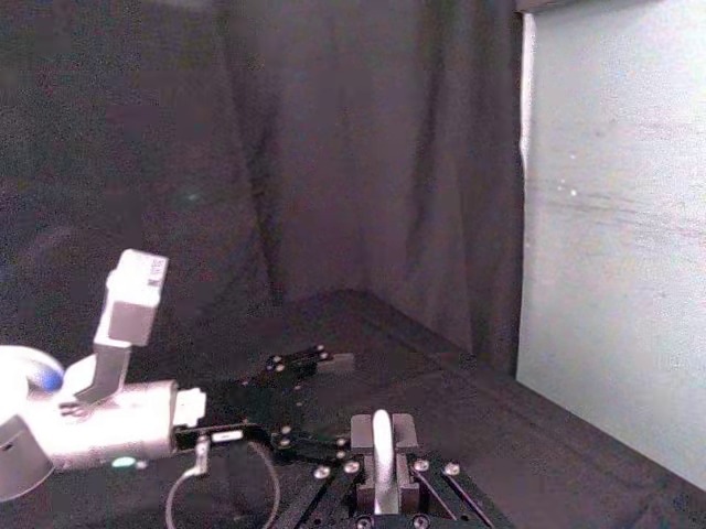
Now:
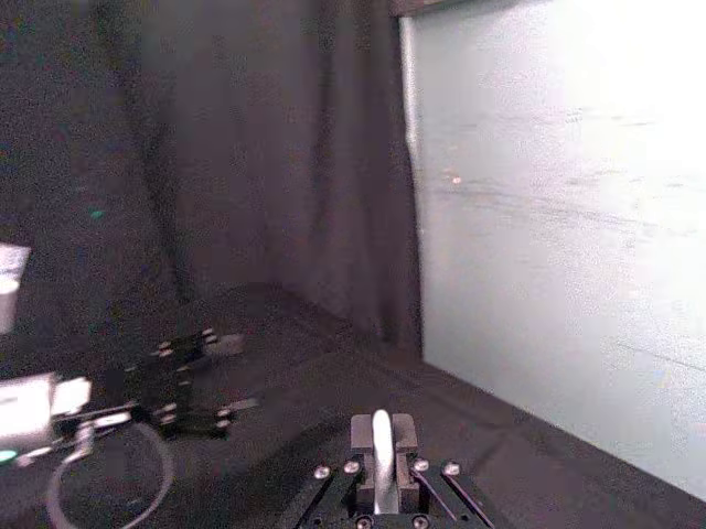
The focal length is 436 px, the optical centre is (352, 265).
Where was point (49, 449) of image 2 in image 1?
[170, 455]
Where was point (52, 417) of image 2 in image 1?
[172, 427]
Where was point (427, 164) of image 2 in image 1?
[539, 173]
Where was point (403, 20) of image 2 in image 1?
[526, 16]
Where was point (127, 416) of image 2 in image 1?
[241, 433]
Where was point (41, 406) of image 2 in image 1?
[163, 415]
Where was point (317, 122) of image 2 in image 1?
[423, 125]
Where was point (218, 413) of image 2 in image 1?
[337, 443]
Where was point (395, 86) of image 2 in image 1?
[511, 88]
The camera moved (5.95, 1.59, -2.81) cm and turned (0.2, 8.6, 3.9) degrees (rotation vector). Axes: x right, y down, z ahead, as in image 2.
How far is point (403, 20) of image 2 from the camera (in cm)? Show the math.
Match in image 1: (526, 16)
Lens distortion: small
Corrected for the turn = (526, 16) rotated by (-0.2, -8.6, -3.9) degrees = (438, 20)
Disparity in x = 438 - 403 = 35 px
Pixels from centre = 438 - 352 = 86 px
Depth = (focal length * move right - pixels from centre * move ahead) / disparity = (436 * 5.95 - 86 * (-2.81)) / 35 = (2594.2 - (-241.66)) / 35 = 2835.86 / 35 = 81.0 cm
